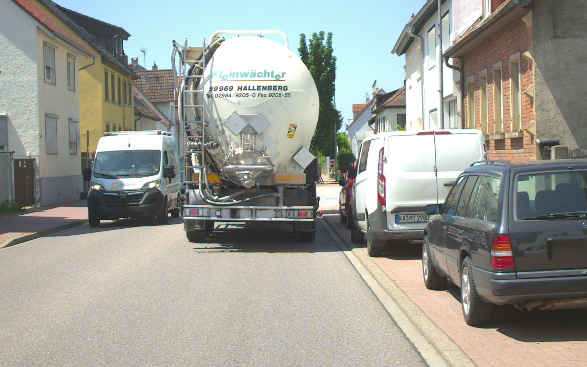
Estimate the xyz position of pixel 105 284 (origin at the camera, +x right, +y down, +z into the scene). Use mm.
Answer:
(-2390, 1272, 13547)

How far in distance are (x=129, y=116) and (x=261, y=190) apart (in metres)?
42.1

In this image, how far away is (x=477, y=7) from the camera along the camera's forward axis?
31194 mm

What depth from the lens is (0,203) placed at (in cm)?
3223

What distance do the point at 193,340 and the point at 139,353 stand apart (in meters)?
0.81

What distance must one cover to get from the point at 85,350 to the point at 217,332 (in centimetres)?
146

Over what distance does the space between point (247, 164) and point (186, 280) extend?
446cm

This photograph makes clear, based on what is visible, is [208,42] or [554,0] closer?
[208,42]

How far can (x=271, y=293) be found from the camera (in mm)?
12629

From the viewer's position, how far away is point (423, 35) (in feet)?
127

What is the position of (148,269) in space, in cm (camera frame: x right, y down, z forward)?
(-208, 123, 1529)

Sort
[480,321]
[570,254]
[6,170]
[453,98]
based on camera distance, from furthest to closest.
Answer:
1. [6,170]
2. [453,98]
3. [480,321]
4. [570,254]

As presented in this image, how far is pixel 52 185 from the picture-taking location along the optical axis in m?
39.8

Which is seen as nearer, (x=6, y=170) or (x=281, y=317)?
(x=281, y=317)

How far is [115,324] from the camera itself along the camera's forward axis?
1015 centimetres

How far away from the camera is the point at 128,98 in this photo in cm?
5901

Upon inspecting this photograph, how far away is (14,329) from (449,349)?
4.03m

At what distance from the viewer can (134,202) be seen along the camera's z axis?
2790 cm

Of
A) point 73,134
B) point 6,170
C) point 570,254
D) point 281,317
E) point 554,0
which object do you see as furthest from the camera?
point 73,134

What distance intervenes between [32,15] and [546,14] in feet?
78.3

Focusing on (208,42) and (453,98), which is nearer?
(208,42)

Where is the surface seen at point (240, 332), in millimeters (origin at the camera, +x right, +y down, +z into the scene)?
(-488, 1357, 9785)

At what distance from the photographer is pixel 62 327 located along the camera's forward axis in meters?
9.87
